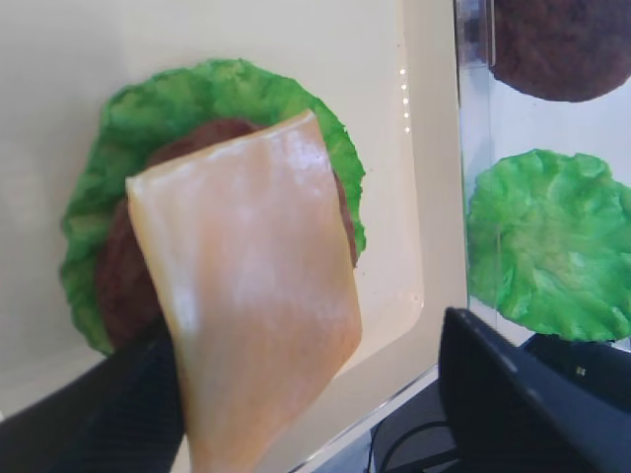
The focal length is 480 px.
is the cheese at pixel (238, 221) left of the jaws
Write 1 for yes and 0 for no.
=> 1
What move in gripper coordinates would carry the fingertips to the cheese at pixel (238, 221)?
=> left: 2.1 cm, up: 2.3 cm, forward: 1.3 cm
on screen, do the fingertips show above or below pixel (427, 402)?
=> above
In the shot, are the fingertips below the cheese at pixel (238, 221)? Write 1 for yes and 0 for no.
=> 1
